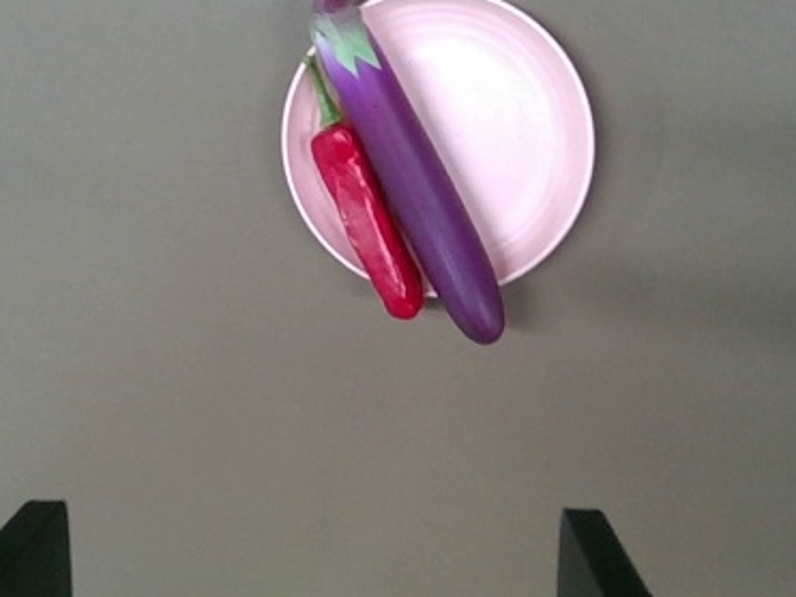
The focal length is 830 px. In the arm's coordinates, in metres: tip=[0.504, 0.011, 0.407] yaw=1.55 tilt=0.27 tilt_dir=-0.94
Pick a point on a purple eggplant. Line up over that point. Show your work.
Purple eggplant: at (430, 211)
Going straight down, the gripper lands at: (481, 188)
Offset right in the picture: about -0.027 m
Offset up in the picture: about -0.006 m
Picture right, in the arm's axes = (cos(yaw), sin(yaw)) = (cos(1.55), sin(1.55)) = (0.021, 1.000)
Picture up, in the arm's axes = (-sin(yaw), cos(yaw)) = (-1.000, 0.021)
Move = offset right * picture right + offset up * picture up = -0.027 * (0.021, 1.000) + (-0.006) * (-1.000, 0.021) = (0.005, -0.027) m
New position = tip + move = (0.504, 0.011) + (0.005, -0.027) = (0.509, -0.016) m
Distance to move = sqrt(0.005^2 + (-0.027)^2) = 0.027 m
Lined up before the move (within 0.02 m)? 0.027 >= 0.02, so no
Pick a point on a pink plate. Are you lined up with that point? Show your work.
Pink plate: at (496, 93)
Going straight down, the gripper lands at: (481, 188)
Offset right in the picture: about 0.009 m
Offset up in the picture: about 0.061 m
Picture right, in the arm's axes = (cos(yaw), sin(yaw)) = (cos(1.55), sin(1.55)) = (0.021, 1.000)
Picture up, in the arm's axes = (-sin(yaw), cos(yaw)) = (-1.000, 0.021)
Move = offset right * picture right + offset up * picture up = 0.009 * (0.021, 1.000) + 0.061 * (-1.000, 0.021) = (-0.061, 0.010) m
New position = tip + move = (0.504, 0.011) + (-0.061, 0.010) = (0.443, 0.021) m
Distance to move = sqrt((-0.061)^2 + 0.010^2) = 0.062 m
Lined up (within 0.02 m)? 0.062 >= 0.02, so no
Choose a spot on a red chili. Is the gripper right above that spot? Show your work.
Red chili: at (348, 175)
Going straight down, the gripper lands at: (481, 188)
Offset right in the picture: about -0.081 m
Offset up in the picture: about 0.013 m
Picture right, in the arm's axes = (cos(yaw), sin(yaw)) = (cos(1.55), sin(1.55)) = (0.021, 1.000)
Picture up, in the arm's axes = (-sin(yaw), cos(yaw)) = (-1.000, 0.021)
Move = offset right * picture right + offset up * picture up = -0.081 * (0.021, 1.000) + 0.013 * (-1.000, 0.021) = (-0.015, -0.081) m
New position = tip + move = (0.504, 0.011) + (-0.015, -0.081) = (0.489, -0.070) m
Distance to move = sqrt((-0.015)^2 + (-0.081)^2) = 0.082 m
Lined up (within 0.02 m)? 0.082 >= 0.02, so no
